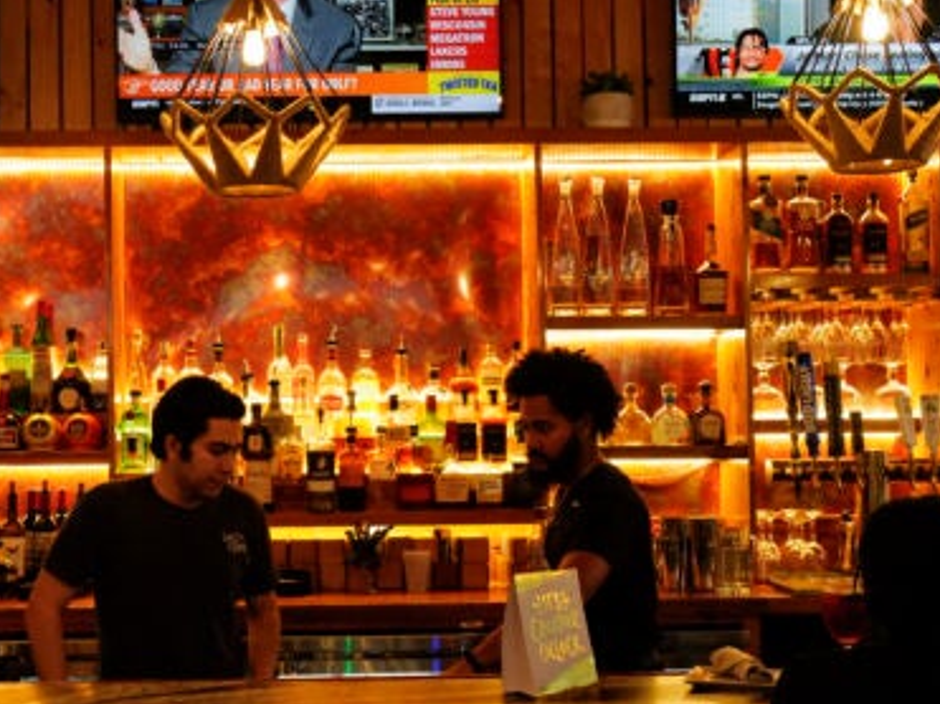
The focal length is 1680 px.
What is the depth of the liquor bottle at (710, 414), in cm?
551.6
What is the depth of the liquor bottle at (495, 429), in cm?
552.3
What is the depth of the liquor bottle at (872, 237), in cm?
559.8
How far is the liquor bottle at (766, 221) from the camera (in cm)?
559.0
